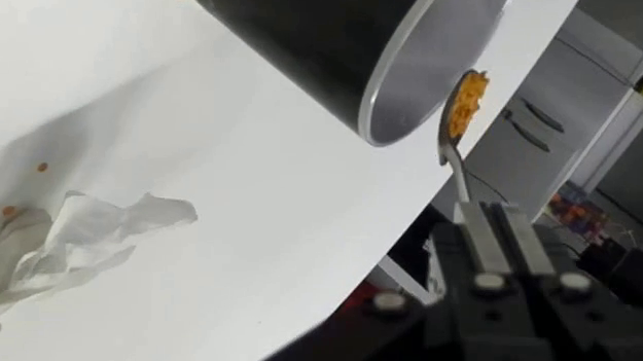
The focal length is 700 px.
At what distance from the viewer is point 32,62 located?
248mm

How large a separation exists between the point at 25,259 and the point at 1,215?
2.1cm

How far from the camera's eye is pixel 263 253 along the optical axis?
55.5 centimetres

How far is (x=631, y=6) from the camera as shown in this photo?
2231mm

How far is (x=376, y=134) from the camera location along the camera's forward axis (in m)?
0.26

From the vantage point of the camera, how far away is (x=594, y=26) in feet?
7.12

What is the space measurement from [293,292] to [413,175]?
0.584ft

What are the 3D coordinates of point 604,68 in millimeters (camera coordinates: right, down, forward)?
(901, -357, 2194)

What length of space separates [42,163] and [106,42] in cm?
5.7

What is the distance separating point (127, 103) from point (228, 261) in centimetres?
22.9

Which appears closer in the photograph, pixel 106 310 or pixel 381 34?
pixel 381 34

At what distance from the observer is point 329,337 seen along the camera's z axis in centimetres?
11.0

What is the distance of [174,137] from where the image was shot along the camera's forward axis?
0.35 m

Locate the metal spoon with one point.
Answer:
(461, 178)

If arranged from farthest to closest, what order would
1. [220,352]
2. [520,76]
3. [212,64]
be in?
1. [520,76]
2. [220,352]
3. [212,64]

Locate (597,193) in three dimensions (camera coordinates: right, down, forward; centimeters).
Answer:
(114.7, 5.5, 287.8)

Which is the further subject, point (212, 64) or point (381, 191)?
point (381, 191)

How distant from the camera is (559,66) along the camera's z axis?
90.47 inches
